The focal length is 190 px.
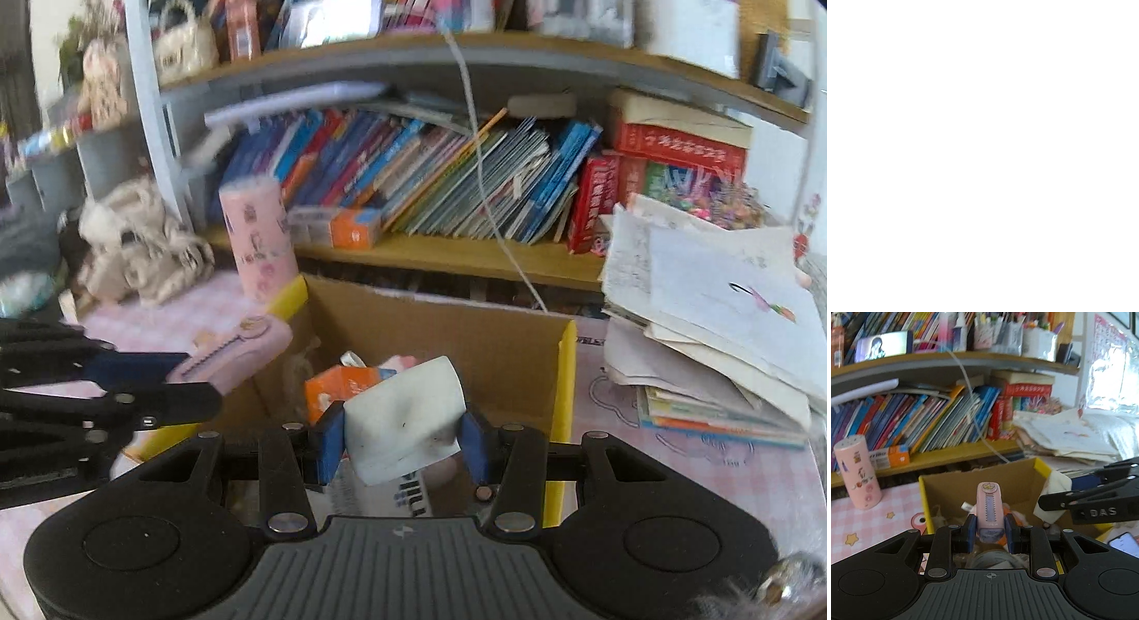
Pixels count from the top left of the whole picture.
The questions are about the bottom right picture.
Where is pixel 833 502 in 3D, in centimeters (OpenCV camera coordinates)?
(-42.3, 9.4, 38.3)

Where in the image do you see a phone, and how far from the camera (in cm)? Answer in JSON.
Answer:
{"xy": [1127, 545], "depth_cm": 28.4}

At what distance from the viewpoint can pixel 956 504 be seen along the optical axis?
1.146 ft

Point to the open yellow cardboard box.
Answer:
(982, 479)

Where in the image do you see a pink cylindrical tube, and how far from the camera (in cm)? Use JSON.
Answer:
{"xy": [858, 473], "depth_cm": 33.6}

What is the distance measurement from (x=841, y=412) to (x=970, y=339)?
421 mm

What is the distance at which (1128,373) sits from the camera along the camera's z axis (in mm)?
1078

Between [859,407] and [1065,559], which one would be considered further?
[859,407]

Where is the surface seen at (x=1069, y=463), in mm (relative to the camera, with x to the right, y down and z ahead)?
(232, -10, 477)

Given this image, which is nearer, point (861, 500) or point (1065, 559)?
point (1065, 559)

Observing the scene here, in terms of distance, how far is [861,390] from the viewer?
12.36 inches

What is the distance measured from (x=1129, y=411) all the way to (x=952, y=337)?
173.6 cm

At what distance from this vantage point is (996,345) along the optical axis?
397 millimetres

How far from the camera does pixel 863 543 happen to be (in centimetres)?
29.7

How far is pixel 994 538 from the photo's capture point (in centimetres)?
14.0

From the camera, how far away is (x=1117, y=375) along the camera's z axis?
1.044 m

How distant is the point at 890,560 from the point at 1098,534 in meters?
0.256

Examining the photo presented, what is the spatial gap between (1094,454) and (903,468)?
0.513 meters

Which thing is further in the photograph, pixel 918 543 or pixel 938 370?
pixel 938 370

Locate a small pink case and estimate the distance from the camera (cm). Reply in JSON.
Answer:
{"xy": [989, 508], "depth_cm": 15.6}

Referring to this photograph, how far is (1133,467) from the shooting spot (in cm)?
14.4

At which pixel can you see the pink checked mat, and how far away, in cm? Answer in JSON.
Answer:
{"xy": [867, 525], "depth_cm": 33.8}
